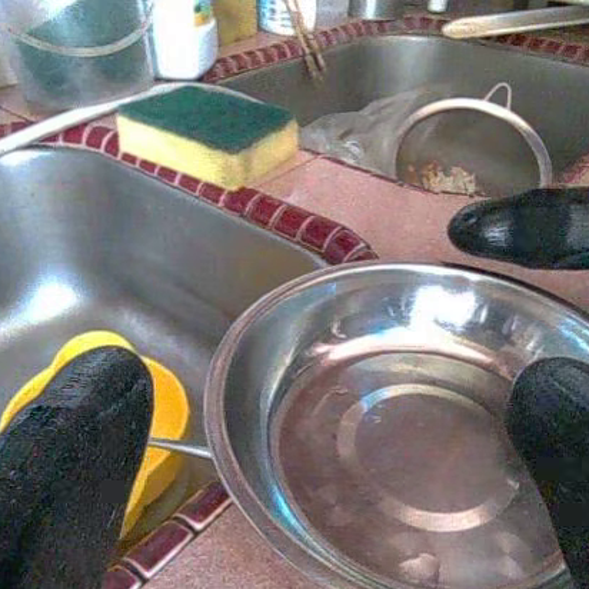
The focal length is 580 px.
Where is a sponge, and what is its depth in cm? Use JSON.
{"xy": [225, 139], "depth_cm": 33.3}
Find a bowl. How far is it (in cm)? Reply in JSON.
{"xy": [359, 386], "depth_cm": 21.8}
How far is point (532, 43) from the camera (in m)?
0.641
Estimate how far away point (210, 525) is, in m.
0.173
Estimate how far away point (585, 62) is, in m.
0.603
